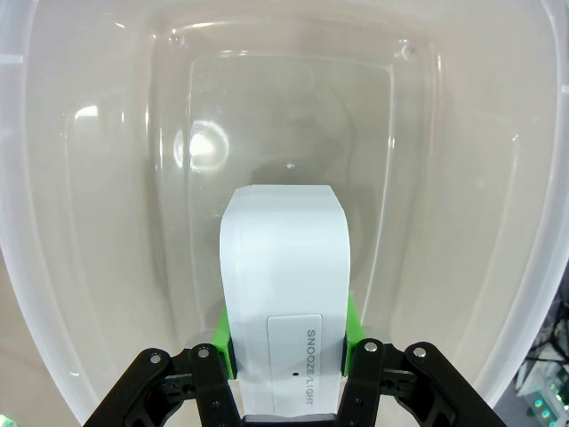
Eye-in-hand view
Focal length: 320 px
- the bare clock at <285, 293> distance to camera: 0.109 meters
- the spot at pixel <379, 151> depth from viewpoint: 0.179 meters
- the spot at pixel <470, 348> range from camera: 0.151 meters
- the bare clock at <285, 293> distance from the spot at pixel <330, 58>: 0.126 meters
